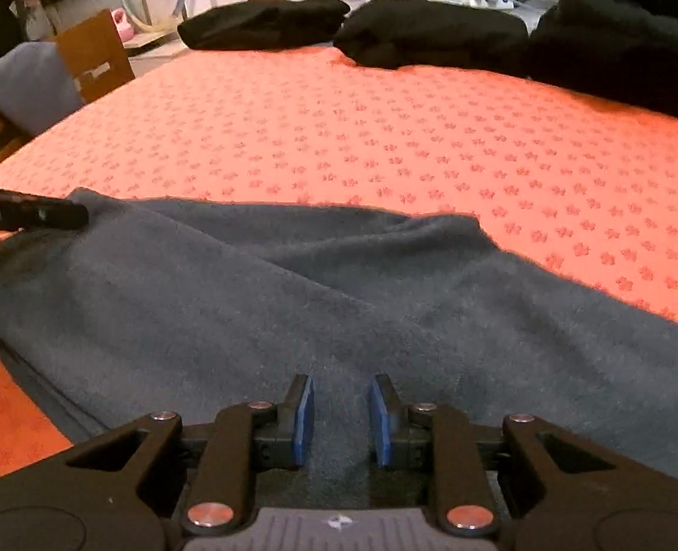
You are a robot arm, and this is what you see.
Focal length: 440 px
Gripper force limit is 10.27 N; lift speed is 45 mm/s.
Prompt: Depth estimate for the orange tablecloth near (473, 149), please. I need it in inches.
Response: 13.8 inches

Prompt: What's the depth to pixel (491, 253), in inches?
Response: 9.2 inches

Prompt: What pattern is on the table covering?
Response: small paw or flower-like prints

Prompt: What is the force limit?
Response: 10.27 N

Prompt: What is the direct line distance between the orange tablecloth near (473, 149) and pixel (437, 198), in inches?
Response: 3.0 inches

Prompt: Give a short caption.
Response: Gripper above a garment on a table

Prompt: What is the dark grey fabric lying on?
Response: The dark grey fabric is lying on the orange patterned cloth.

